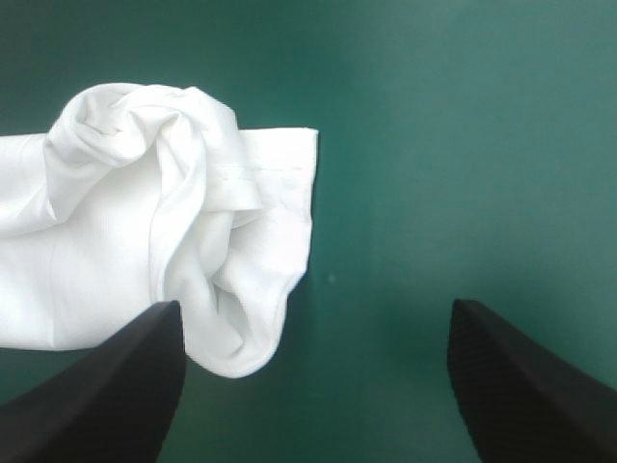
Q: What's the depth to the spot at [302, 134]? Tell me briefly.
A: From where the picture was taken, the spot at [302, 134] is about 9.6 in away.
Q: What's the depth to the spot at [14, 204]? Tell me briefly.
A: From where the picture was taken, the spot at [14, 204] is about 10.9 in away.
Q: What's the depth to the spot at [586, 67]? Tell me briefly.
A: From where the picture was taken, the spot at [586, 67] is about 7.9 in away.
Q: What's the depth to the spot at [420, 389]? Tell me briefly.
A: From where the picture was taken, the spot at [420, 389] is about 8.1 in away.
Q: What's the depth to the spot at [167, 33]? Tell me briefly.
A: From where the picture was taken, the spot at [167, 33] is about 11.6 in away.
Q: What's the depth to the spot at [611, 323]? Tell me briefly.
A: From where the picture was taken, the spot at [611, 323] is about 7.2 in away.
